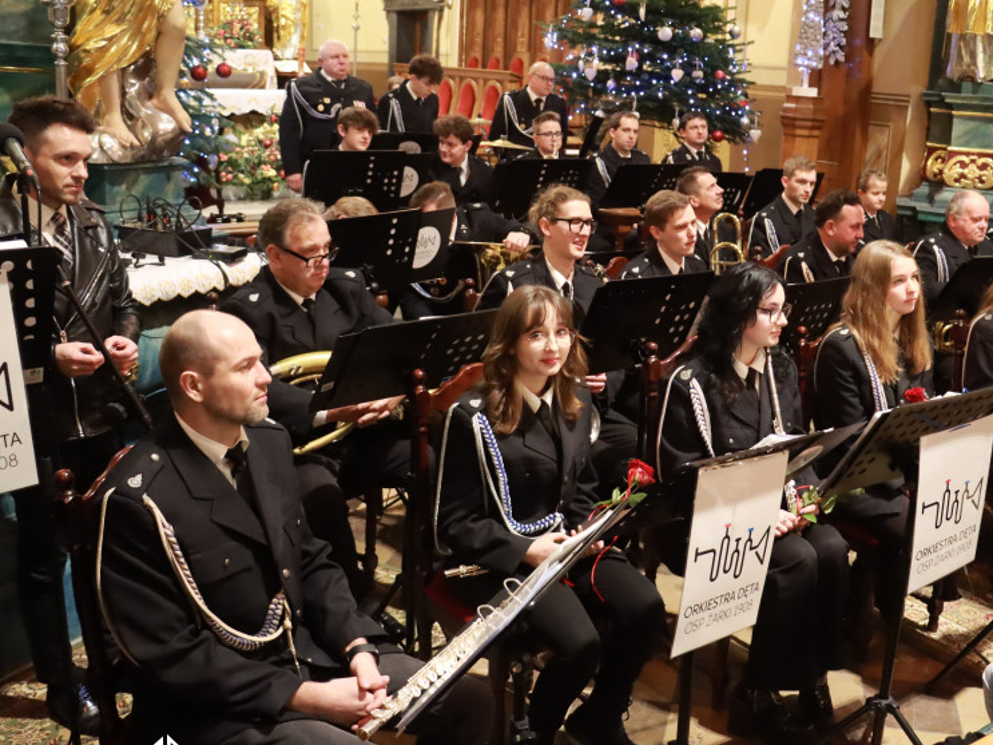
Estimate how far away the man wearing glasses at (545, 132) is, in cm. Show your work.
Endpoints: (547, 111), (547, 159)
Physical size ~ 32.3 cm
Apparent size = 159 - 111 = 48 px
Focal length ~ 1170 px
Depth = focal length * physical size / apparent size = 1170 * 32.3 / 48 = 787.3 cm
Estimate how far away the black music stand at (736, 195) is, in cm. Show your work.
Endpoints: (733, 172), (733, 214)
Physical size ~ 28.9 cm
Apparent size = 214 - 172 = 42 px
Depth = focal length * physical size / apparent size = 1170 * 28.9 / 42 = 805.1 cm
